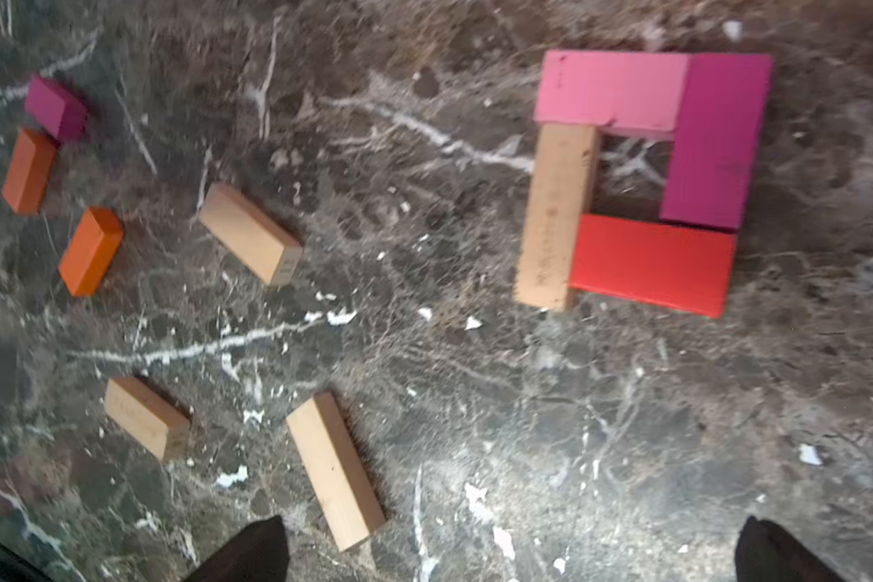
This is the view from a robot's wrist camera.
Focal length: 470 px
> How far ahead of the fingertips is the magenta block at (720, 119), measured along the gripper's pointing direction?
122 mm
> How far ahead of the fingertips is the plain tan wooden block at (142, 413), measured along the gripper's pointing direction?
185 mm
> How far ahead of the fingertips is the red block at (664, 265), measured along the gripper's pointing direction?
106 mm
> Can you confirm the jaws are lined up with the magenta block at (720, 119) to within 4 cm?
no
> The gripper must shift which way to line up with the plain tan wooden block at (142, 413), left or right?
left
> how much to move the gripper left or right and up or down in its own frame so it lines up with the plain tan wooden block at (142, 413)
left by 252 mm, then down by 135 mm
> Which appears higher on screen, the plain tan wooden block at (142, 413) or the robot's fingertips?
the plain tan wooden block at (142, 413)
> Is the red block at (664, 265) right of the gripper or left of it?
right
